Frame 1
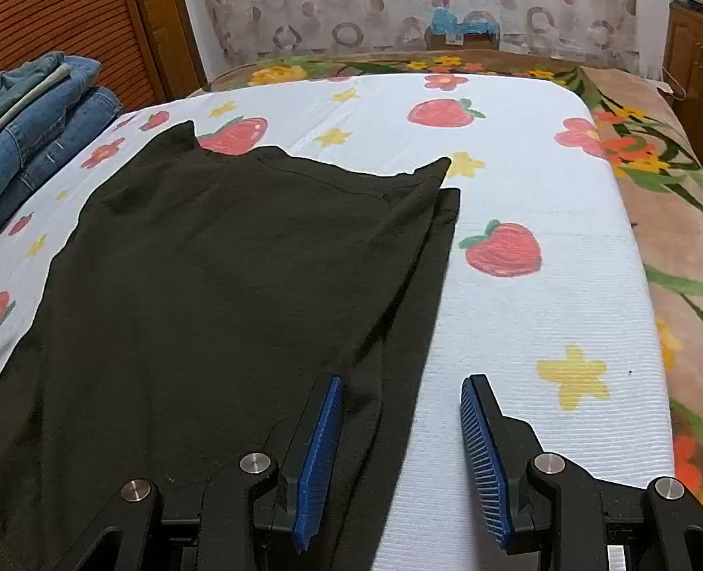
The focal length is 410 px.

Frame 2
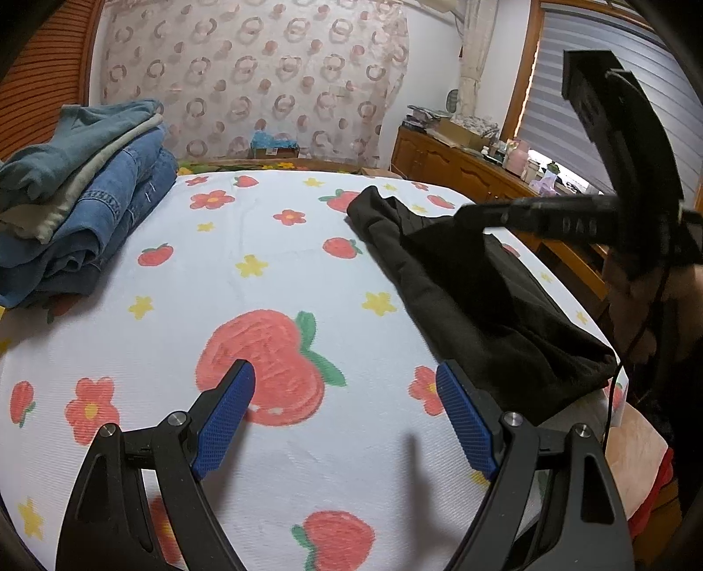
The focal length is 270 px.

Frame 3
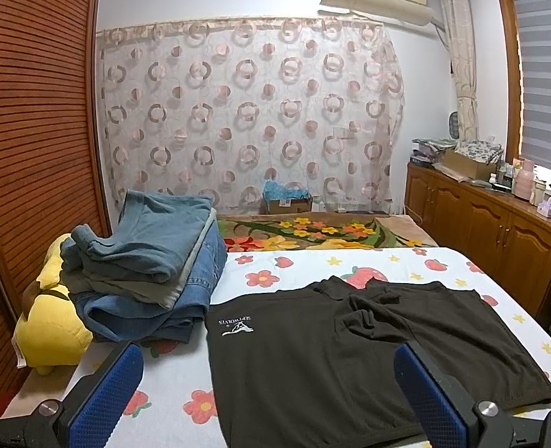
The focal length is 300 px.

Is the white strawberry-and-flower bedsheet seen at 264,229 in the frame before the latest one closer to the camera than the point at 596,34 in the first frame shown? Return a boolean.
True
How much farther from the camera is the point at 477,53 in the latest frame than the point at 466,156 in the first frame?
1.479 m
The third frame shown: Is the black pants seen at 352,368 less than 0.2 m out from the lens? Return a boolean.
False
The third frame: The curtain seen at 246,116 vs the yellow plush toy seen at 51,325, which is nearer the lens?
The yellow plush toy
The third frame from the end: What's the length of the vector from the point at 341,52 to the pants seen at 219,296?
1.984 m
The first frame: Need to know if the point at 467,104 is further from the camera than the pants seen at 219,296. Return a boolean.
True
